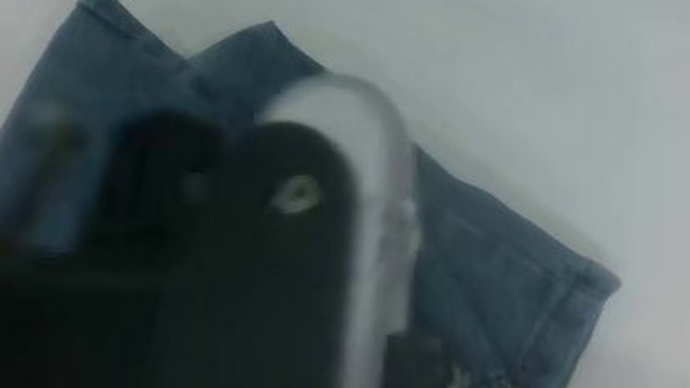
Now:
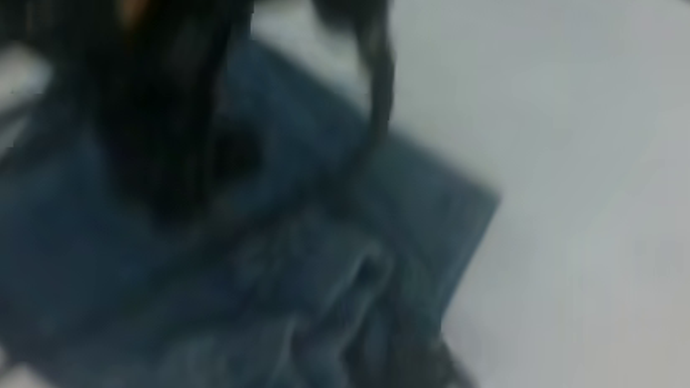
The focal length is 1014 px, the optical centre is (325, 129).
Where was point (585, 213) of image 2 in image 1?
[612, 299]
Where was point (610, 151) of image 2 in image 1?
[644, 211]
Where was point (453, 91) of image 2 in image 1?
[434, 133]
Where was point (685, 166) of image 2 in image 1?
out of view
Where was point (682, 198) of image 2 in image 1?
out of view
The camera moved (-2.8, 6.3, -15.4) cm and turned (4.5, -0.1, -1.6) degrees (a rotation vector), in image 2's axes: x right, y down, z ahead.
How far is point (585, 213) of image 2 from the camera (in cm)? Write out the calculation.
Same point in image 1: (612, 299)
Lens distortion: small
Without the rotation = (612, 299) rotated by (-4.5, 0.1, 1.6) degrees = (613, 390)
Shift in y = 390 - 213 = 177 px
Pixels from centre = 390 - 129 = 261 px
Depth = (focal length × move down - pixels from centre × move ahead) / shift = (1014 × 6.3 - 261 × (-15.4)) / 177 = (6388.2 - (-4019.4)) / 177 = 10407.6 / 177 = 58.8 cm
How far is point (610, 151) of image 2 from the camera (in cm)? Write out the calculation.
Same point in image 1: (644, 211)
Lens distortion: small
Without the rotation = (644, 211) rotated by (-4.5, 0.1, 1.6) degrees = (646, 301)
Shift in y = 301 - 151 = 150 px
Pixels from centre = 301 - 129 = 172 px
Depth = (focal length × move down - pixels from centre × move ahead) / shift = (1014 × 6.3 - 172 × (-15.4)) / 150 = (6388.2 - (-2648.8)) / 150 = 9037 / 150 = 60.2 cm
